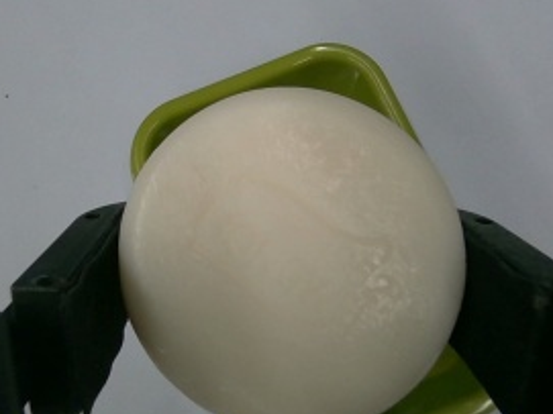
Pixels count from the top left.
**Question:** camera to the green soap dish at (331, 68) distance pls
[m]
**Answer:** 0.156 metres

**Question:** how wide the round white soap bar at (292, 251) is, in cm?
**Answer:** 6.0 centimetres

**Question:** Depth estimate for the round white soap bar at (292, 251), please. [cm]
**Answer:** 7.2 centimetres

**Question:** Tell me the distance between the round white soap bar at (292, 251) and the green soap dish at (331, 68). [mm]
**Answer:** 103 millimetres

